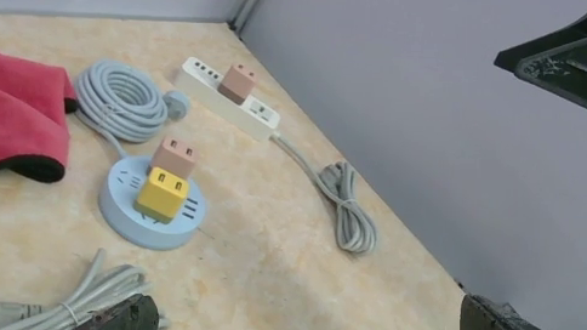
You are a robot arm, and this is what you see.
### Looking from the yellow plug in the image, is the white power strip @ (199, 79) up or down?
Up.

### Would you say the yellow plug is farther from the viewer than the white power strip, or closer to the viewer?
Closer.

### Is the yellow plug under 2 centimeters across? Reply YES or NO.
NO.

